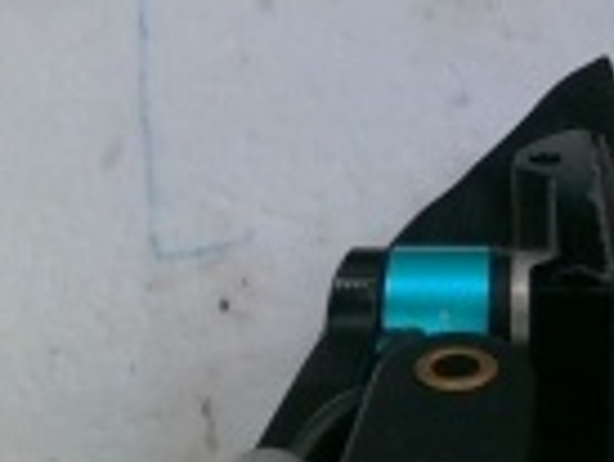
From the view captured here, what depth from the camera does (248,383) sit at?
0.127 metres

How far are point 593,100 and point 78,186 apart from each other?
0.074m

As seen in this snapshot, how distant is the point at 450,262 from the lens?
8.3 cm

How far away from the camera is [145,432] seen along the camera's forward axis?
12.7 cm

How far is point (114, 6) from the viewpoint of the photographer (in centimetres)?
16.7

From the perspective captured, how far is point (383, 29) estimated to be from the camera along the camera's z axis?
15.1cm

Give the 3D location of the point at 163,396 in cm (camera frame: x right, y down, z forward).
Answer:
(-1.7, 2.0, 12.9)

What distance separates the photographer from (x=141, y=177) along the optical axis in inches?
5.82

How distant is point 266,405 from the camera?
0.125m

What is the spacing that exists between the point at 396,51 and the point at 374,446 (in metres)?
0.094

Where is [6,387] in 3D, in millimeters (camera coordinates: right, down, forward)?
(-36, 20, 136)

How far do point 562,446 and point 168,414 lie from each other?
0.200ft

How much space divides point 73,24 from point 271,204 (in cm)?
5.1

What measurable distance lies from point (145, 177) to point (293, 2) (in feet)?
0.121

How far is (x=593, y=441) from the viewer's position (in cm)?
7.9

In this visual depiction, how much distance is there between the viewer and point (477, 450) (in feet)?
0.202

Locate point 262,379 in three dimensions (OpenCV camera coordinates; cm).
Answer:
(-0.5, 1.8, 12.7)

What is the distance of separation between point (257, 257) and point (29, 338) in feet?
0.101
